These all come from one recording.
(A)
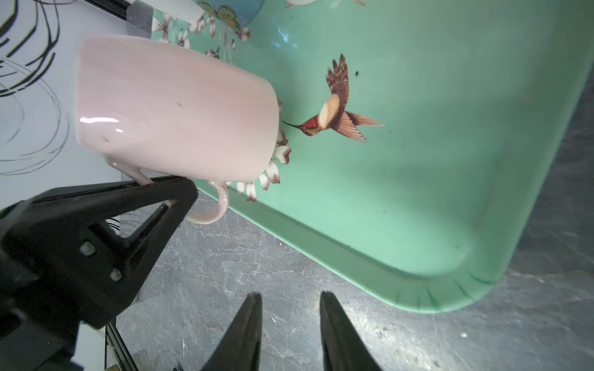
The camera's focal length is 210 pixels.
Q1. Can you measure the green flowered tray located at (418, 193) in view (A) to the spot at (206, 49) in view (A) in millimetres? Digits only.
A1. 278

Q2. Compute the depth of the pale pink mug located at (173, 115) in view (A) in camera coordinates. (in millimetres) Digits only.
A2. 111

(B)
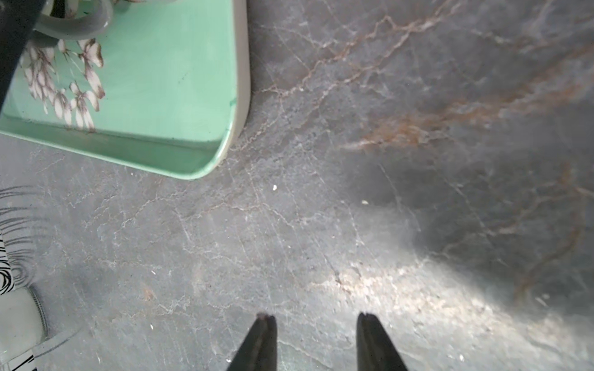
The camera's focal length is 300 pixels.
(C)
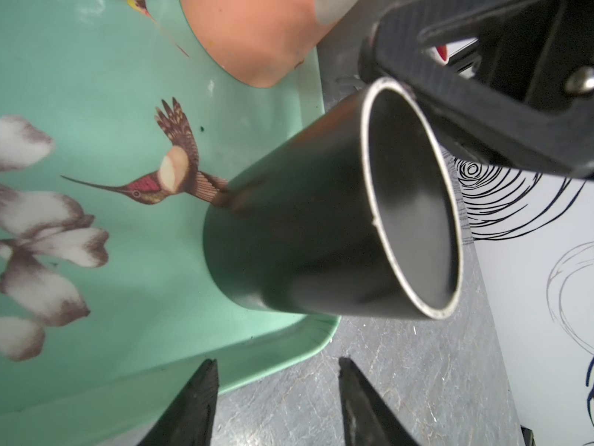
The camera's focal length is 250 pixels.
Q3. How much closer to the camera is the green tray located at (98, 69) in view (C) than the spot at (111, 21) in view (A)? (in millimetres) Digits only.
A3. 364

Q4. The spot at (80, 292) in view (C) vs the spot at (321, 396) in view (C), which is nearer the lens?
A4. spot at (80, 292) in view (C)

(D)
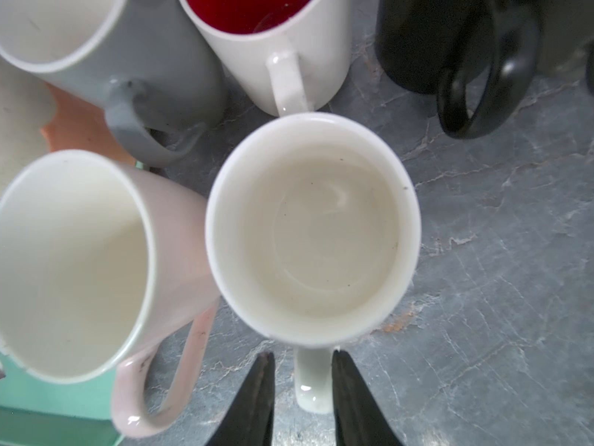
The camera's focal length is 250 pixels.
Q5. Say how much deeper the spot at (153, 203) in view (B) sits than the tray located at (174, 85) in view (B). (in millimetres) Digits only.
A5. 52

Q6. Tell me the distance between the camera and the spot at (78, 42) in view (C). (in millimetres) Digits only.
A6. 106

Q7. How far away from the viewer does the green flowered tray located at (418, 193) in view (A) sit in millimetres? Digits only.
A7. 127

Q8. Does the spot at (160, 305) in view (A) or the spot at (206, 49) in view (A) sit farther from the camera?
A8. spot at (160, 305) in view (A)

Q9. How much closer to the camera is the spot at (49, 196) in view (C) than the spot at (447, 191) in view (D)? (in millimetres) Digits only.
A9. 71

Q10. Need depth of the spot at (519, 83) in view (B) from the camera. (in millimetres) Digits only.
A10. 80

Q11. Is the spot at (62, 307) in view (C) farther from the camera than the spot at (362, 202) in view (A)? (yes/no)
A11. no

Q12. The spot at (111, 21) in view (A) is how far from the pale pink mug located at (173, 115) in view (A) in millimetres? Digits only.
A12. 593

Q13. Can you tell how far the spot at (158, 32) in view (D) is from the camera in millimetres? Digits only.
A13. 112

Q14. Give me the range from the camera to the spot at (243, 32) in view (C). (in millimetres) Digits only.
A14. 142

